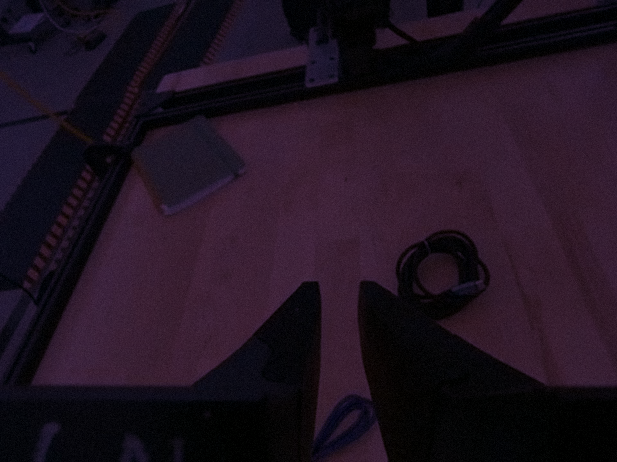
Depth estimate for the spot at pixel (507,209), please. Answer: approx. 430 mm
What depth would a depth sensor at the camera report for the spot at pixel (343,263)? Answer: approx. 435 mm
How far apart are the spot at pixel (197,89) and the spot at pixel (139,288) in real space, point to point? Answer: approx. 393 mm
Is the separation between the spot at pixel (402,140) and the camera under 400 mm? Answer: no
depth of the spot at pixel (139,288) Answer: approx. 480 mm
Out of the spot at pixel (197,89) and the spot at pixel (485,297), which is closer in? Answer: the spot at pixel (485,297)
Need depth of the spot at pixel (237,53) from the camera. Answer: approx. 2662 mm
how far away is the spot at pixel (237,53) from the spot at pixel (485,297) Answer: approx. 2655 mm
